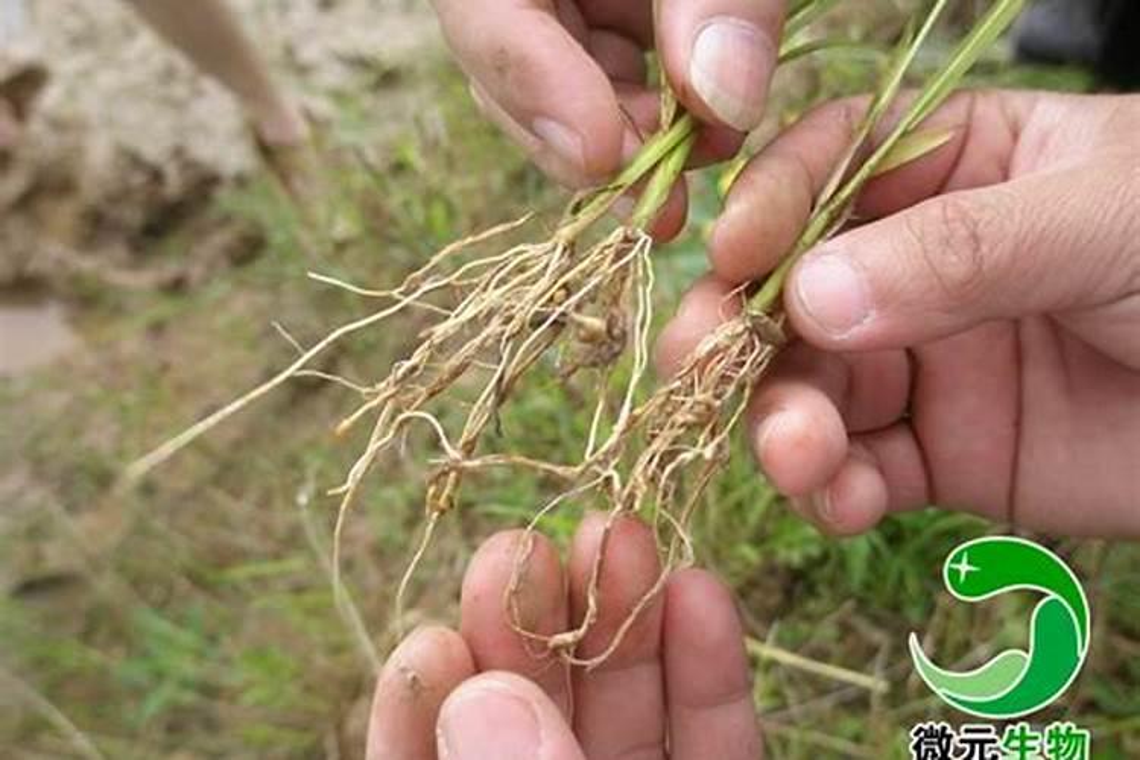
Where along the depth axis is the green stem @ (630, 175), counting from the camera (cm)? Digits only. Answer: 32.8
